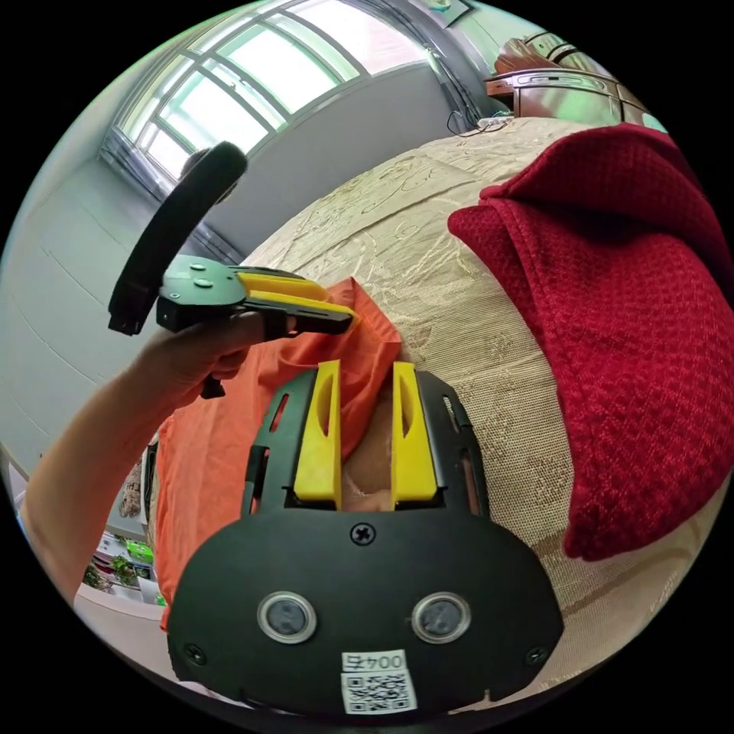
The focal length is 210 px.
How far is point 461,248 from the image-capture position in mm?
223

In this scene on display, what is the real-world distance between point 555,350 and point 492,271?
111mm

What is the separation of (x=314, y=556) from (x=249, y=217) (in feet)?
8.17

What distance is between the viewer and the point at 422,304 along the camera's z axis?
0.709ft

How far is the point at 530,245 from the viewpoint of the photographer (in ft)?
0.41

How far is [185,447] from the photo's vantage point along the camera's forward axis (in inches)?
15.91

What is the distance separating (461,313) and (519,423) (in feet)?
0.37

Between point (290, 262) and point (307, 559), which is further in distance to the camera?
point (290, 262)

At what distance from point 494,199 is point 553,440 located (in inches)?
9.31

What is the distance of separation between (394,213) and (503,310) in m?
0.33

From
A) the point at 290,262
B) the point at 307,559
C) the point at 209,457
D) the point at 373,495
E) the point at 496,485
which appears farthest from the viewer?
the point at 290,262

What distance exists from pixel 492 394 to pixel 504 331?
0.06 metres

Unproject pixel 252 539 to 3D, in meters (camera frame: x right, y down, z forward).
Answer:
(-0.031, 0.044, 0.042)

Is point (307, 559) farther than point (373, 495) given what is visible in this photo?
No

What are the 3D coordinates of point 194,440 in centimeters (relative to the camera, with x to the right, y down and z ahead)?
(-39.1, 14.8, 37.5)

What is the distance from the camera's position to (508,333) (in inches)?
6.11

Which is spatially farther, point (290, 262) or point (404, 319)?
point (290, 262)

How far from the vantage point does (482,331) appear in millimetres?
168

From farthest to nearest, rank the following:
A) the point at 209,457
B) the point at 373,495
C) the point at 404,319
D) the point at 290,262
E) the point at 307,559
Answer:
1. the point at 290,262
2. the point at 209,457
3. the point at 404,319
4. the point at 373,495
5. the point at 307,559

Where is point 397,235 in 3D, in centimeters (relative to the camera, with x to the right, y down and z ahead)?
(4.7, -22.6, 30.7)

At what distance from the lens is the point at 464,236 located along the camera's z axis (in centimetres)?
18.2

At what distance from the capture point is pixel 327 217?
0.61 metres

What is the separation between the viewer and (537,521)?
87mm
